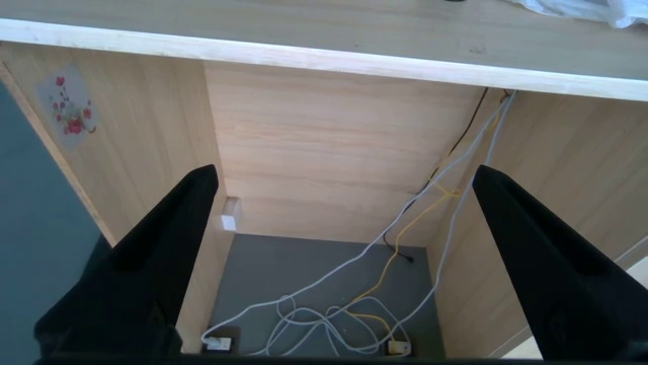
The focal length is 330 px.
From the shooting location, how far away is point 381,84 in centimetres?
79.9

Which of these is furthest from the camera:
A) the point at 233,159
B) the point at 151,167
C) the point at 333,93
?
the point at 233,159

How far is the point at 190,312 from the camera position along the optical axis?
2.844 feet

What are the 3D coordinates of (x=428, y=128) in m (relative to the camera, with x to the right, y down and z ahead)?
(0.268, -0.163, 0.881)

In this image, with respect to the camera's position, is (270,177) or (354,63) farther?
(270,177)

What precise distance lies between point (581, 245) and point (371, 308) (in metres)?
1.07

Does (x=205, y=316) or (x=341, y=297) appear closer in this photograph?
(x=205, y=316)

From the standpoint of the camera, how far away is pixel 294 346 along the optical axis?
3.322 feet

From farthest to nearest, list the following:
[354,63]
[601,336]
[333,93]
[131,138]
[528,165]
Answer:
[333,93] → [528,165] → [131,138] → [354,63] → [601,336]

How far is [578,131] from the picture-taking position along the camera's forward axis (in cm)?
59.6

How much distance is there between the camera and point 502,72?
254 millimetres

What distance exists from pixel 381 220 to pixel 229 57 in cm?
96.9

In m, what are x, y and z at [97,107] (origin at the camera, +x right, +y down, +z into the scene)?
(-0.289, -0.105, 0.421)

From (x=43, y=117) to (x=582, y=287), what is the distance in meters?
0.45

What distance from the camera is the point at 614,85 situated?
25.9 cm

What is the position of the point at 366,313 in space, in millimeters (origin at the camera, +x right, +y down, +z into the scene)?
(127, 394, 1080)

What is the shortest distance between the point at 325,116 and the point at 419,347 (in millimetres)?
751

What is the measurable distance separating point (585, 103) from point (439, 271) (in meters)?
0.67

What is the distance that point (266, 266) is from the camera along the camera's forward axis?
1161 mm

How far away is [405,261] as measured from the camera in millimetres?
1199

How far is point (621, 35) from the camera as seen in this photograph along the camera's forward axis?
1.103 feet

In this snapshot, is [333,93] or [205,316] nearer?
[333,93]

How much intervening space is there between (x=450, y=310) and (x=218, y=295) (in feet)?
2.40
